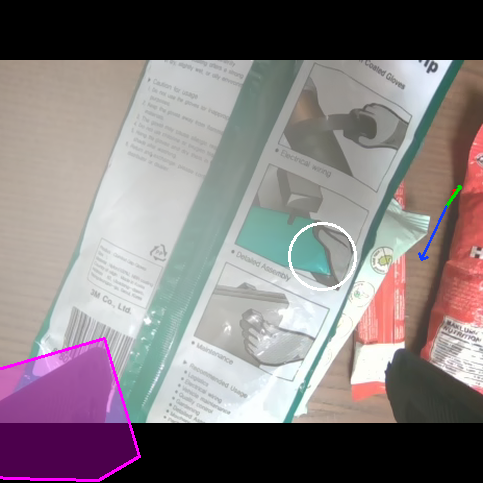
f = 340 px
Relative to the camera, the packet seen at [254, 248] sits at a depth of 15.0 centimeters.
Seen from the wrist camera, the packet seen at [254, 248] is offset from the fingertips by 0.4 centimeters to the right.
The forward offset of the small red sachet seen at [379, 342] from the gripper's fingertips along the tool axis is 7.2 centimeters.
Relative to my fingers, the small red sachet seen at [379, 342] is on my right.
